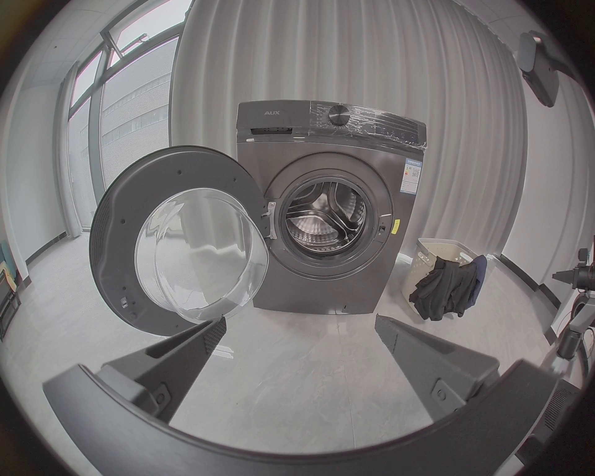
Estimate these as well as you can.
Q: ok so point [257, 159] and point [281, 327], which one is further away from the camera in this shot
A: point [281, 327]
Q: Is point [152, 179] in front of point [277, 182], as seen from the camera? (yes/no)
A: yes
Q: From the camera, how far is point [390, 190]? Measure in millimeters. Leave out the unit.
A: 454
